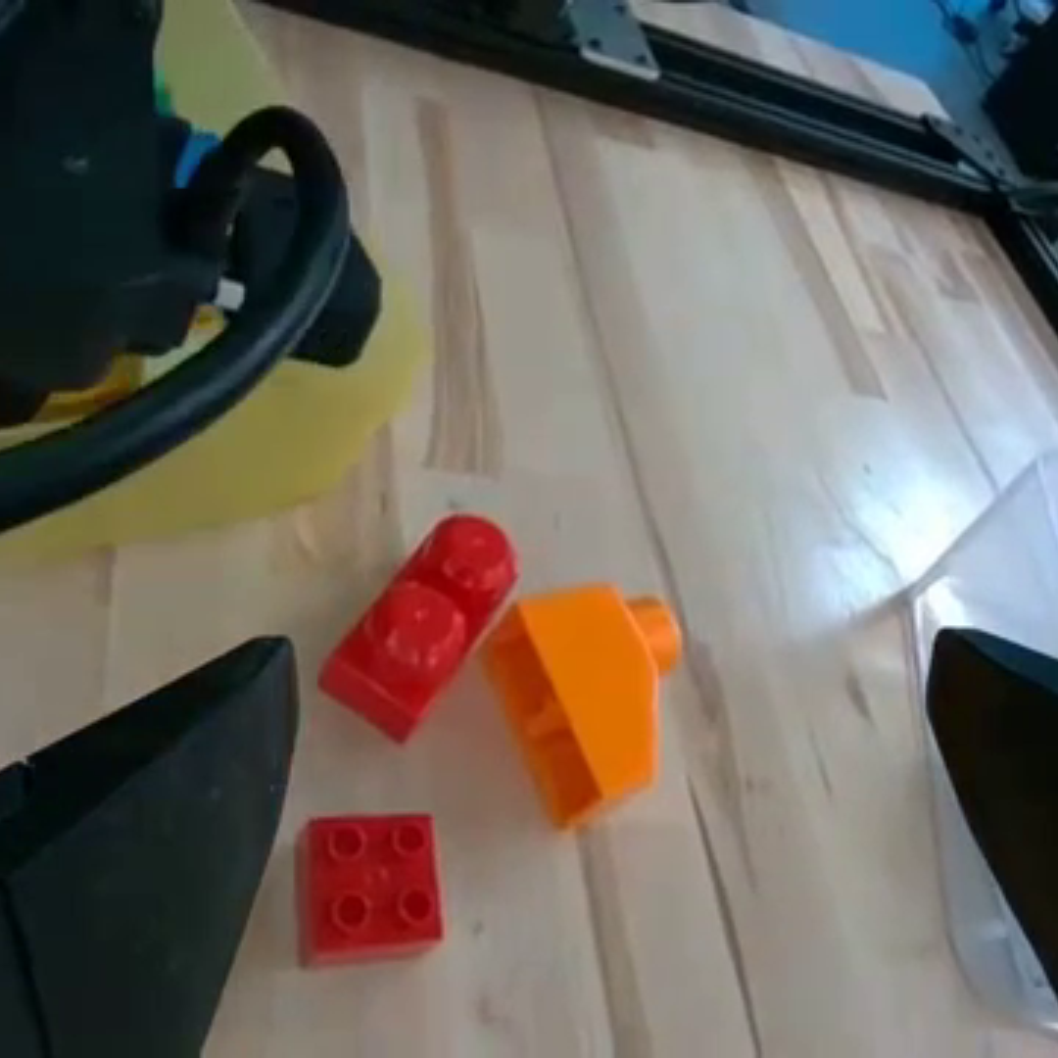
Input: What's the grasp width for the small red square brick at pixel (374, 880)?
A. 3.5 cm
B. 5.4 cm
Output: A. 3.5 cm
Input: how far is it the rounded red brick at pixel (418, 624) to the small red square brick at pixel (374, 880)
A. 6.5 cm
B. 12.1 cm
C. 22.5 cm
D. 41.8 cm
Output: A. 6.5 cm
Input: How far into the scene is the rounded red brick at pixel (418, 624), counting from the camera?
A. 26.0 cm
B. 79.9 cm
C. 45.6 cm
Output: A. 26.0 cm
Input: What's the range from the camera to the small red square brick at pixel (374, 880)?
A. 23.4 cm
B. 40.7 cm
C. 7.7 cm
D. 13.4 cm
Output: A. 23.4 cm
